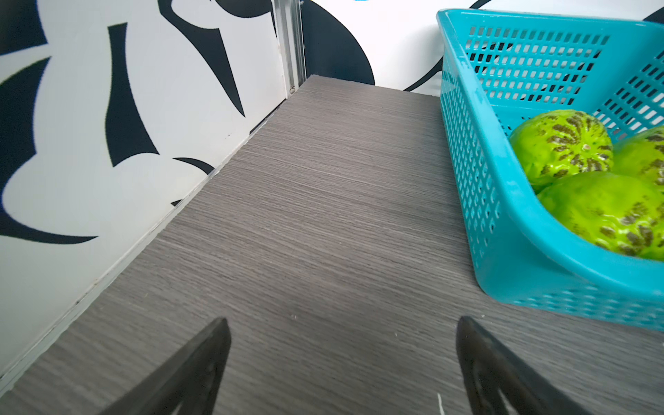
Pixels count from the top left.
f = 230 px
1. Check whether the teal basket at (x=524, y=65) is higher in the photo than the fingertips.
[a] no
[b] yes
b
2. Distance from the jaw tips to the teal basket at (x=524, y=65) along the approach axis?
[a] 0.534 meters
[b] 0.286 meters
b
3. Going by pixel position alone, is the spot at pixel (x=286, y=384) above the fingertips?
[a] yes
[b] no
b
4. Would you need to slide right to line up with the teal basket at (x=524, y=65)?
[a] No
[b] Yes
b
